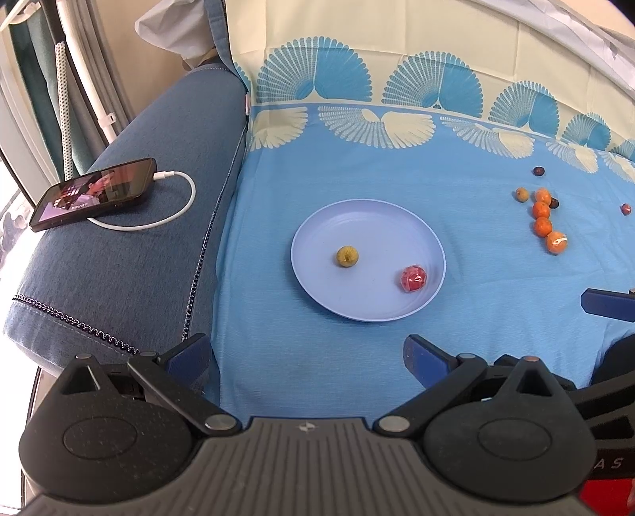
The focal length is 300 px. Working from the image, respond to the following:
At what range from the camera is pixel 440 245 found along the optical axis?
0.366 metres

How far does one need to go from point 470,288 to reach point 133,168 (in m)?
0.440

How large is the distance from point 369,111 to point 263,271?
0.488 meters

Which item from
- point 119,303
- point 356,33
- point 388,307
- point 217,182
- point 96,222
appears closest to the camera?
point 119,303

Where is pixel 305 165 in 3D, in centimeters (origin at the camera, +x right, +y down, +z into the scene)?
(-0.6, -18.9, 53.5)

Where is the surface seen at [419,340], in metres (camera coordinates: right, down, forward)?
(0.051, 0.035, 0.126)

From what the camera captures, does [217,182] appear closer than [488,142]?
Yes

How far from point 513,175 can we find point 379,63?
38.9cm

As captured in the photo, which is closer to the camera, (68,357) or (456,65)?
(68,357)

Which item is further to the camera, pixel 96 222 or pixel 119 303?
pixel 96 222

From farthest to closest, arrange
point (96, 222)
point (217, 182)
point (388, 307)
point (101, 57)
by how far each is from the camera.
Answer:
point (101, 57) → point (217, 182) → point (388, 307) → point (96, 222)

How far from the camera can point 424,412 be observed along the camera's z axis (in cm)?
6.3

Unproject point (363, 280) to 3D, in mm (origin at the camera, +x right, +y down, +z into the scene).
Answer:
(68, 19, 368)

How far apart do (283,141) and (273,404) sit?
515mm

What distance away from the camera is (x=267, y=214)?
452 mm

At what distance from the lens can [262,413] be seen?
275mm

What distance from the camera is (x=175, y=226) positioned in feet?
0.985

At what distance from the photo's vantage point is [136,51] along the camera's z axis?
641 mm

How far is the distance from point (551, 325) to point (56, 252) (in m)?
0.596

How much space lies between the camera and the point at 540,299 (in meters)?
0.327

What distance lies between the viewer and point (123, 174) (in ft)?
0.878

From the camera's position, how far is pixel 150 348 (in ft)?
0.757

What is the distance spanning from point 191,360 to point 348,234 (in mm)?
326
